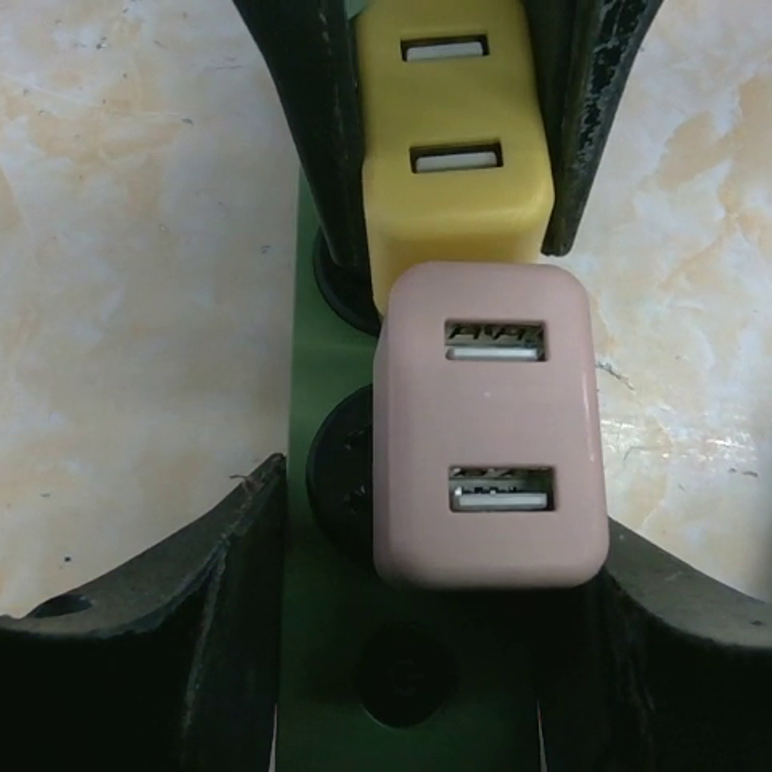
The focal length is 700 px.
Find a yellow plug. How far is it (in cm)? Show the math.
Position in the image: (455, 148)
Endpoints: (366, 158), (545, 140)
Apparent size = sqrt((545 - 366)^2 + (158 - 140)^2) = 180 px
True size ≈ 2.4 cm
Distance from the camera = focal length * true size / apparent size = 700 * 2.4 / 180 = 9.3 cm
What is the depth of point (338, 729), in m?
0.117
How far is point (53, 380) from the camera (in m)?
0.174
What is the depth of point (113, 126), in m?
0.201
